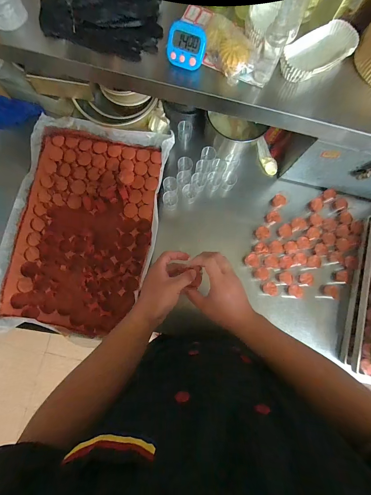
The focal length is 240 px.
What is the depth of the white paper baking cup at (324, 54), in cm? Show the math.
Endpoints: (281, 72), (356, 30)
Real size ≈ 16.8 cm
Apparent size = √((356 − 281)² + (72 − 30)²) = 86 px
Depth = focal length × real size ÷ apparent size = 240 × 16.8 ÷ 86 = 46.9 cm
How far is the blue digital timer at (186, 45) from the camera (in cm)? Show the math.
Endpoints: (186, 21), (186, 70)
Real size ≈ 8.8 cm
Apparent size = 70 − 21 = 49 px
Depth = focal length × real size ÷ apparent size = 240 × 8.8 ÷ 49 = 43.1 cm
